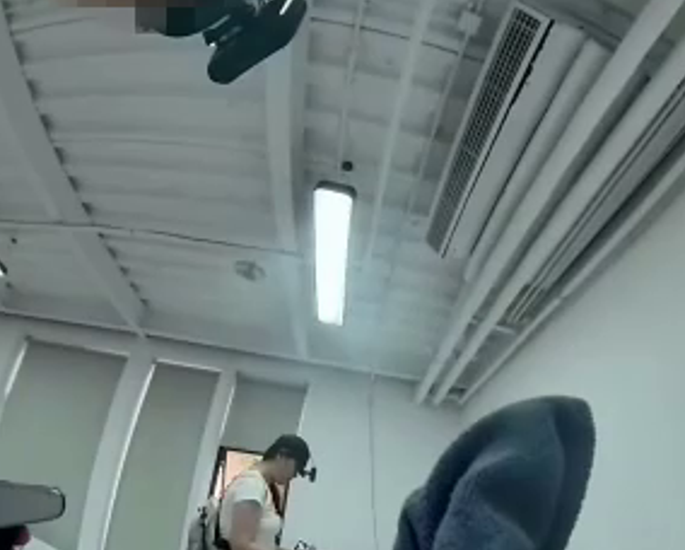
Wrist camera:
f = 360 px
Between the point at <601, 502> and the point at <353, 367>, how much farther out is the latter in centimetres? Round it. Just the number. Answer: 236
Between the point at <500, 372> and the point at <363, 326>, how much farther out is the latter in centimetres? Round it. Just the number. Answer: 63
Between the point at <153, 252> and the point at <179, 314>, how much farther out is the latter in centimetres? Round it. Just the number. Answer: 70
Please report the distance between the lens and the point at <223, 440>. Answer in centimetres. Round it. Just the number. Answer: 322
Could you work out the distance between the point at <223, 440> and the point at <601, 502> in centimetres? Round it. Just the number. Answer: 316
